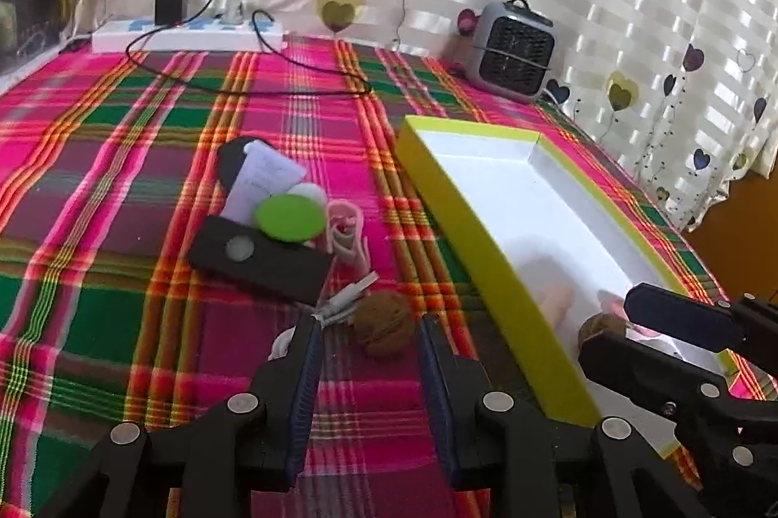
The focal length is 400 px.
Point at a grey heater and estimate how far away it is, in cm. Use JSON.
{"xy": [512, 48], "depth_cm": 47.1}
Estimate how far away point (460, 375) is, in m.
0.088
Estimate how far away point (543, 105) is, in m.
0.562
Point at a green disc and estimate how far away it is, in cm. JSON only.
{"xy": [287, 216], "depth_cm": 18.5}
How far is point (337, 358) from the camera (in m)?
0.167
